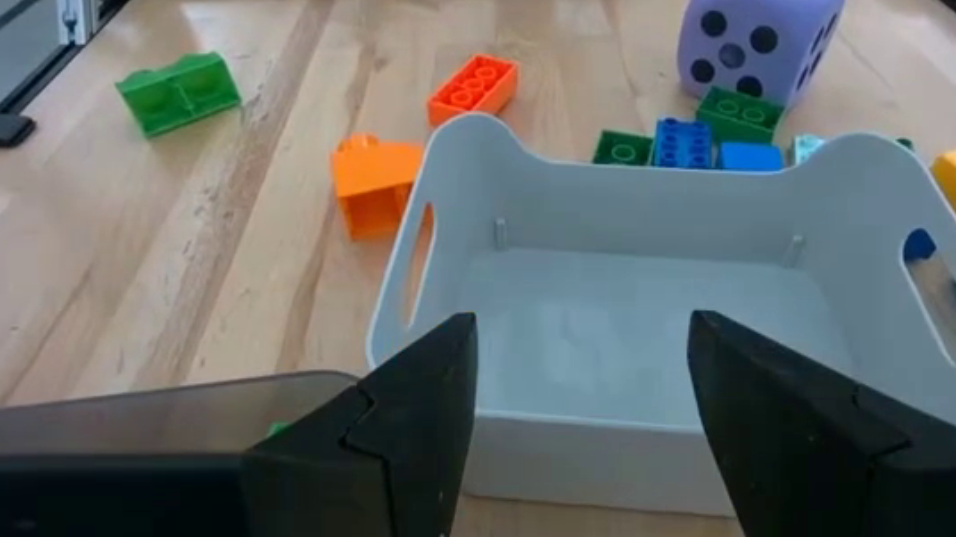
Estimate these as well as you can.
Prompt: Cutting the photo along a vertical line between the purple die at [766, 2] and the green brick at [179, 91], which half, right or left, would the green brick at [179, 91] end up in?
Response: Left

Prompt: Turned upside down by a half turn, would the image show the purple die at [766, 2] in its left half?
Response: Yes

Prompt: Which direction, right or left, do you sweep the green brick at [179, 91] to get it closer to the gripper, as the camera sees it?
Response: Right

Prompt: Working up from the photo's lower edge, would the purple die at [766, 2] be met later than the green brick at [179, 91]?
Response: Yes

